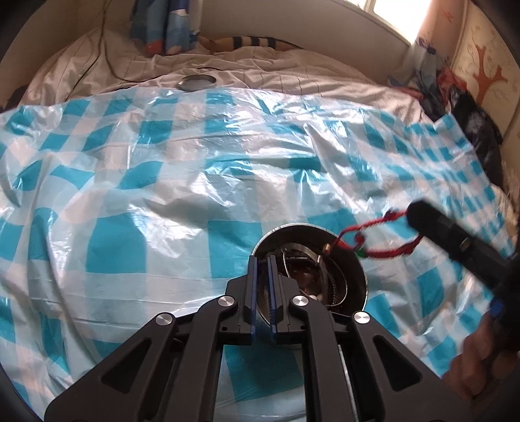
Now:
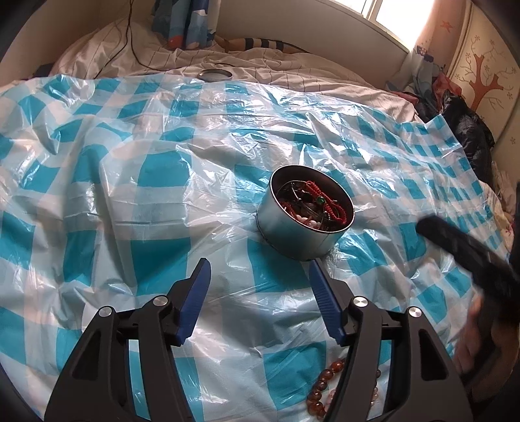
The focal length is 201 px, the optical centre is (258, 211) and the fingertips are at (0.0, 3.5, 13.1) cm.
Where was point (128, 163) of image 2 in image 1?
[79, 233]
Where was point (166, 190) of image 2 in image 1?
[118, 279]
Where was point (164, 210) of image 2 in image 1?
[118, 308]
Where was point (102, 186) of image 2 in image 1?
[53, 271]
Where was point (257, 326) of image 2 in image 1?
out of view
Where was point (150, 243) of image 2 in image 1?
[111, 345]
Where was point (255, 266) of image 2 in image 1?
[234, 372]
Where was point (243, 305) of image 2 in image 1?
[223, 416]
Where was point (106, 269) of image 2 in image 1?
[79, 361]
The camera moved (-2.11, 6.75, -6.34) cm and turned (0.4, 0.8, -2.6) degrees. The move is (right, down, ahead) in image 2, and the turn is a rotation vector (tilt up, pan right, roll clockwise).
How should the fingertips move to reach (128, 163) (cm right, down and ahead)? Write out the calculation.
In image 1: (79, 233)
Lens distortion: too large to triangulate
Estimated depth ≈ 18.4 cm
Right of the camera ≈ -14.3 cm
Down from the camera ≈ -5.3 cm
From the fingertips = (right, down, depth) - fingertips = (-14.3, -5.3, 18.4) - (0.0, 3.5, 13.1) = (-14.3, -8.8, 5.3) cm
Between the fingers? no
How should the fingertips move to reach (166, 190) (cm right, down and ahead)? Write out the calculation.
In image 1: (118, 279)
Lens distortion: too large to triangulate
Estimated depth ≈ 18.0 cm
Right of the camera ≈ -8.9 cm
Down from the camera ≈ -2.0 cm
From the fingertips = (right, down, depth) - fingertips = (-8.9, -2.0, 18.0) - (0.0, 3.5, 13.1) = (-8.9, -5.5, 4.9) cm
Between the fingers? no
